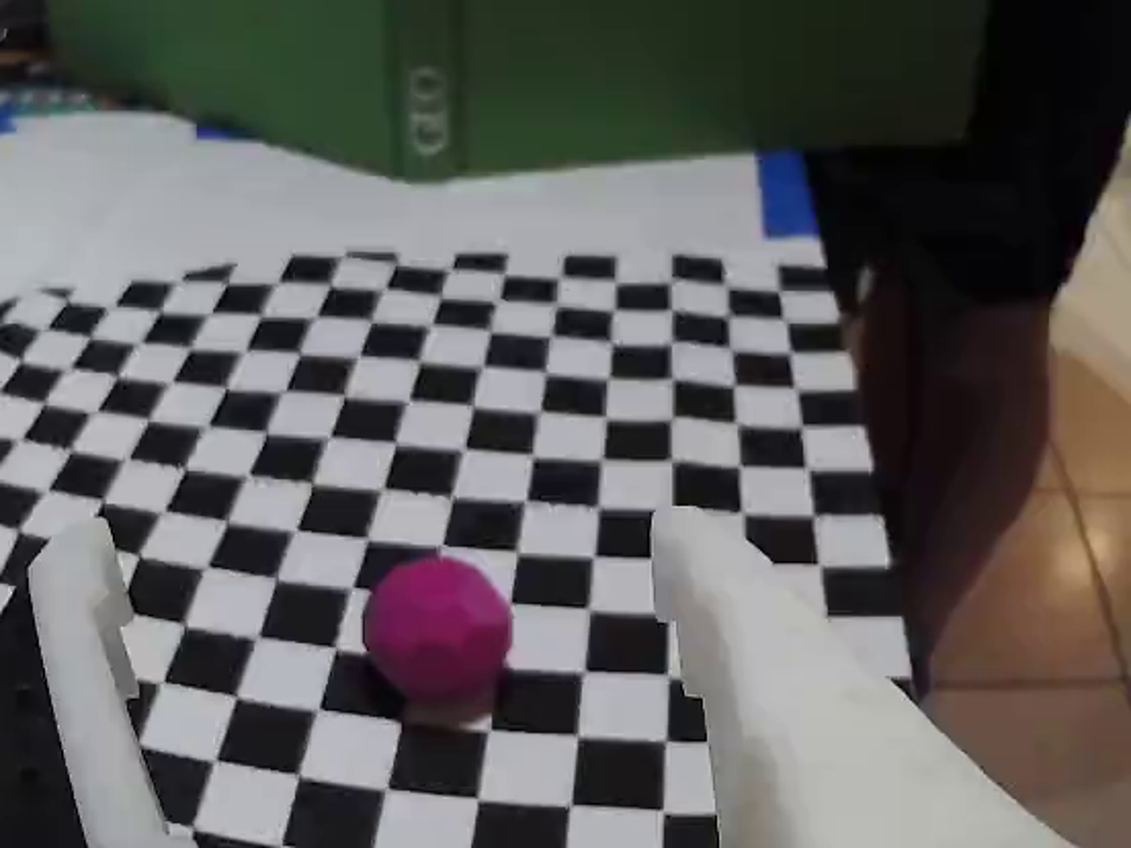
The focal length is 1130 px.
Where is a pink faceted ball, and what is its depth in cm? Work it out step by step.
Position in the image: (437, 631)
Edge pixels: (365, 630), (511, 630)
Span in pixels = 511 - 365 = 146 px
Real span ≈ 3.2 cm
Distance = focal length × real span / span in pixels = 1130 × 3.2 / 146 = 24.8 cm
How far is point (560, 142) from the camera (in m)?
0.472
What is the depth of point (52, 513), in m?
0.288
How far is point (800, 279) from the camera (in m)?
0.409
